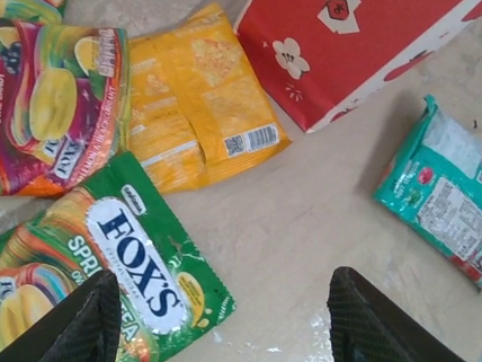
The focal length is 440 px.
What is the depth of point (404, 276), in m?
0.378
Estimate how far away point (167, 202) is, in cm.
33.9
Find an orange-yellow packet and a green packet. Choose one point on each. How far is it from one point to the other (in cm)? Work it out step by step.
Orange-yellow packet: pixel (204, 123), depth ≈ 35.0 cm
Green packet: pixel (444, 185), depth ≈ 38.5 cm
Offset in the image plane ≈ 21.7 cm
Depth offset = 38.5 - 35.0 = 3.5 cm
Straight-line distance = sqrt(offset in the image plane^2 + depth offset^2) = sqrt(21.7^2 + 3.5^2) = 22.0 cm
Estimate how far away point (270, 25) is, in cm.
34.9
